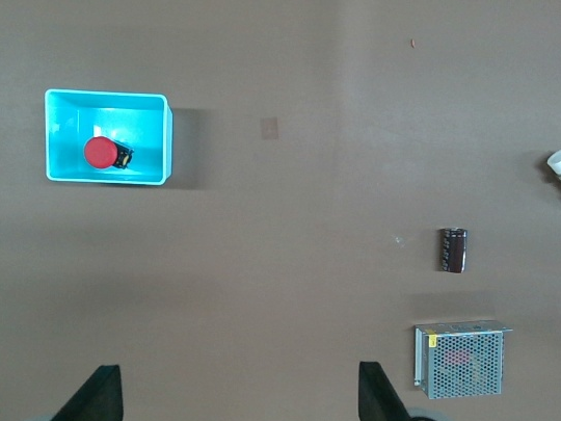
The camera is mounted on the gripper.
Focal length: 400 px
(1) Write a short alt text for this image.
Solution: Overhead view of a blue bin and a few electrical-looking parts on a grey-brown surface.
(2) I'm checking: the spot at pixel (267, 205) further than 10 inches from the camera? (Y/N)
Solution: Y.
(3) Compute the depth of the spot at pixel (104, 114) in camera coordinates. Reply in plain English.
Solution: Somewhere near 21.4 inches.
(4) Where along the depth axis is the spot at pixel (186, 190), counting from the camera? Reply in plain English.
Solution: Its depth is about 22.2 inches.
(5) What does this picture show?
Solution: A plain grey-brown surface seen from above holds a light blue bin with a red-topped part in it, a dark cylinder, a metal box with a perforated side and a white object at the right edge, with dark gripper fingers at the bottom.
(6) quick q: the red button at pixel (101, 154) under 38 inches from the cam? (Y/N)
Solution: Y.
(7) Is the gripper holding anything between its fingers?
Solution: No, it's empty.
